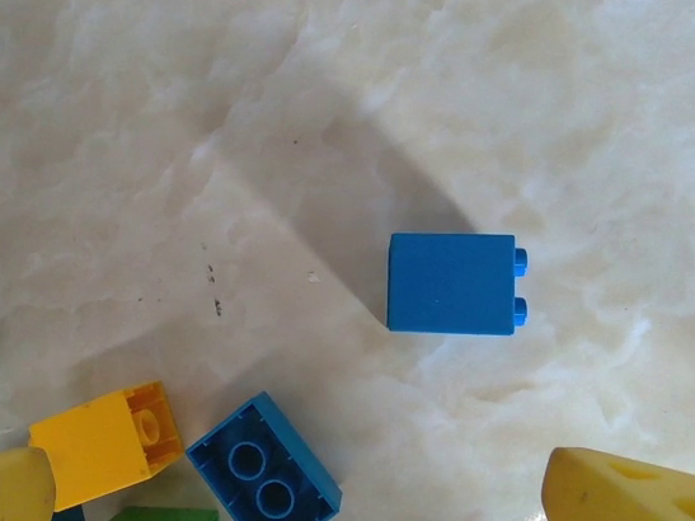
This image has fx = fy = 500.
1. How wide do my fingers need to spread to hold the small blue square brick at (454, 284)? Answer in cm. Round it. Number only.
4
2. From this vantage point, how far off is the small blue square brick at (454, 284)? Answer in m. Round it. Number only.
0.16
